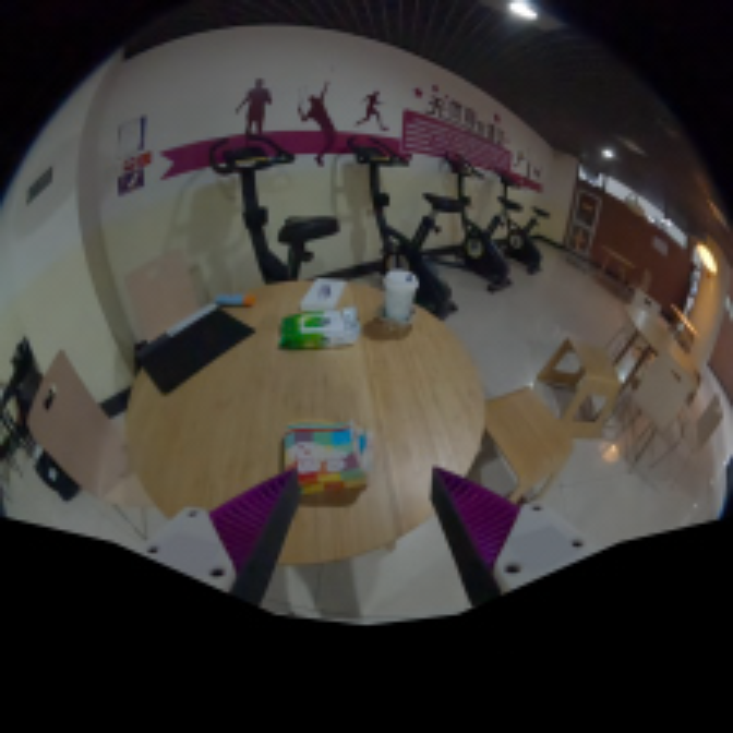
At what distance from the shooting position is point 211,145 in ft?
4.259

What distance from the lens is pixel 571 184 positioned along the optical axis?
14.253 feet

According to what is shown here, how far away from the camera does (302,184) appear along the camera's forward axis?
1991 millimetres

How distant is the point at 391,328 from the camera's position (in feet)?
2.601

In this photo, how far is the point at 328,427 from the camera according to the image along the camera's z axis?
0.497m

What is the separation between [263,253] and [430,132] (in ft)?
7.941

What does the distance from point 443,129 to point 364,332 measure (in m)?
3.216

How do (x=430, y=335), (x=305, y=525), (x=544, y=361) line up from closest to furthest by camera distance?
(x=305, y=525) < (x=430, y=335) < (x=544, y=361)

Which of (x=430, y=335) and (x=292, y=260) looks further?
(x=292, y=260)

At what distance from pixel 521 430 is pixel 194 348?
1.160 m

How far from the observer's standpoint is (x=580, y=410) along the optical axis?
1.691 metres

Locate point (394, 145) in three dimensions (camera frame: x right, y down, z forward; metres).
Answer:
(0.270, -2.173, 2.197)

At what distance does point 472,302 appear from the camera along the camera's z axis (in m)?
2.785

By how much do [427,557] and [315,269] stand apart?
8.136 feet

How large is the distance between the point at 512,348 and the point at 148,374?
2480 millimetres

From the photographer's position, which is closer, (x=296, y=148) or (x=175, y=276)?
(x=175, y=276)

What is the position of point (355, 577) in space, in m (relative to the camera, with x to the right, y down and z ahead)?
(-0.051, 0.902, 0.968)

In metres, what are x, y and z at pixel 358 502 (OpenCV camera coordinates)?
(-0.014, 0.227, 0.437)

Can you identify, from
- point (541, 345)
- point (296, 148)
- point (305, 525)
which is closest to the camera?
point (305, 525)

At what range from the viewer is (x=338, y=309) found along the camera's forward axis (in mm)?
864

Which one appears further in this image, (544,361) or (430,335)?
(544,361)

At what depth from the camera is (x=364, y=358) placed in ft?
2.331

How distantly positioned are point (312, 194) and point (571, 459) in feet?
9.167
